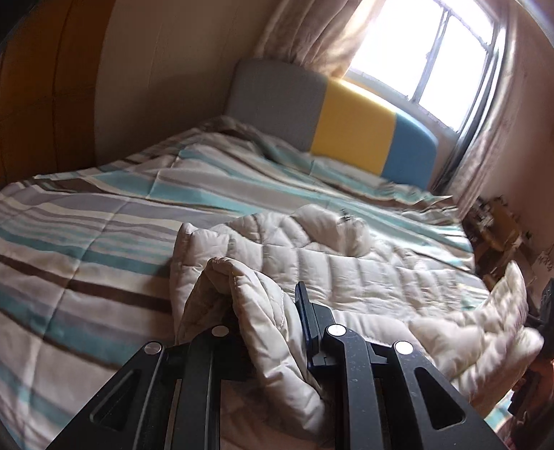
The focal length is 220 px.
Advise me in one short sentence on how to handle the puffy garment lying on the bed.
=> Grip a good fold of the fabric gently and lift it slowly so it doesn't snag or tear.
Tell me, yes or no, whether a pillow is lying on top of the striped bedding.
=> No, none is visible.
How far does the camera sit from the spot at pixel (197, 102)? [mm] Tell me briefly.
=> Maybe 1020 millimeters.
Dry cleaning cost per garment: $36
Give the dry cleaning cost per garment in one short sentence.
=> Dry cleaning costs $36 per garment.
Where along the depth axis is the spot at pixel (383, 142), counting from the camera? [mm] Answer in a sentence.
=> Its depth is about 902 millimeters.
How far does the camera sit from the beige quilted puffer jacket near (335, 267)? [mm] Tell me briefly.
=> About 291 millimeters from the camera.
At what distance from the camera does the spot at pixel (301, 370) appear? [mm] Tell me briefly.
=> About 64 millimeters from the camera.
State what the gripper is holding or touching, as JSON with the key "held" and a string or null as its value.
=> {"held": "light-coloured quilted puffer garment"}
